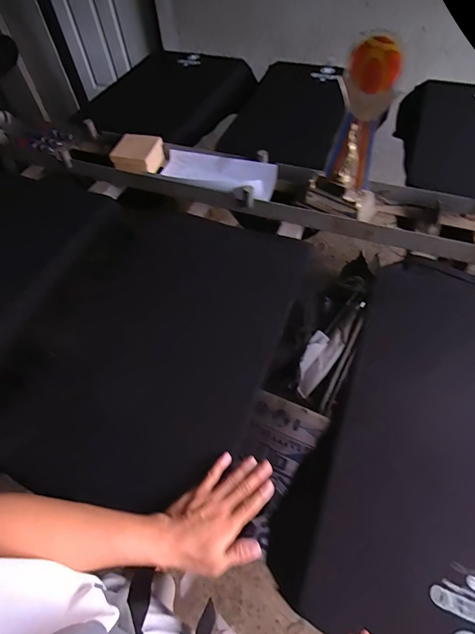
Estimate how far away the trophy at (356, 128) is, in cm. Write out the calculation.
Opposite edges: (385, 32), (337, 214)
Physical size: about 40.5 cm
Size in pixels = sqrt((385 - 337)^2 + (214 - 32)^2) = 188 px
Focal length: about 340 px
Distance from the camera = focal length * physical size / size in pixels = 340 * 40.5 / 188 = 73.2 cm
